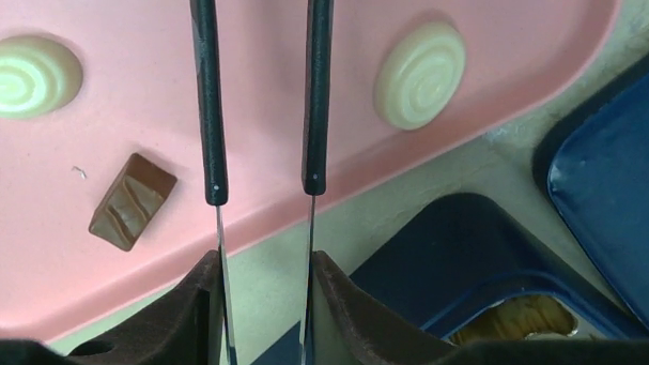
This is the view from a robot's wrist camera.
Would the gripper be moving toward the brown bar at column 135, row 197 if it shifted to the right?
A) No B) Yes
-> A
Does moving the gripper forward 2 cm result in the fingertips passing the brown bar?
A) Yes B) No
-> B
